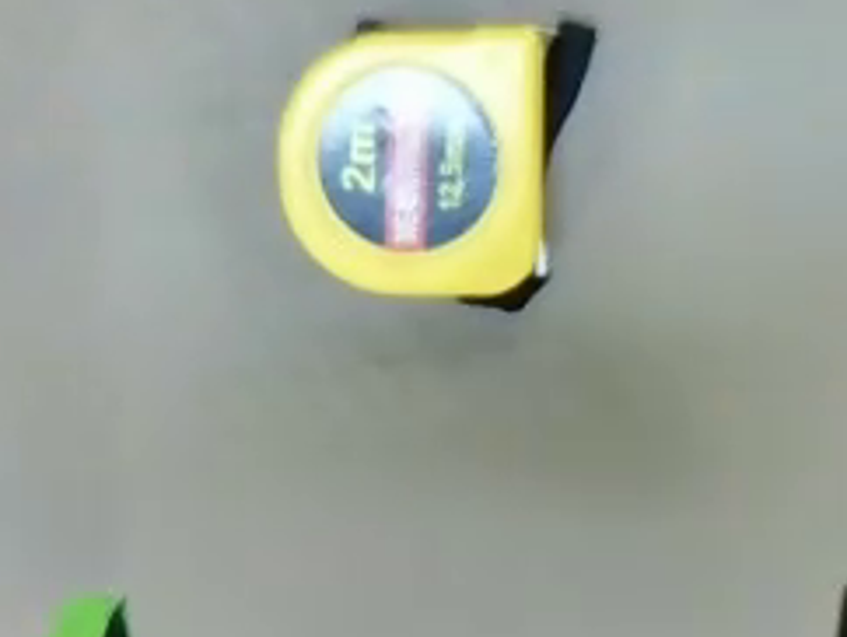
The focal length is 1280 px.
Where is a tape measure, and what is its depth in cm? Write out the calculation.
Location: (418, 131)
Edges: (414, 294), (441, 29)
Span in the image = sqrt((441 - 414)**2 + (294 - 29)**2) = 266 px
True span ~ 5.7 cm
Distance = focal length * true span / span in the image = 1280 * 5.7 / 266 = 27.4 cm
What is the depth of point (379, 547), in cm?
31.0
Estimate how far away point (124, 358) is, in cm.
30.8
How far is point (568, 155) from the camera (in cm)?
29.1
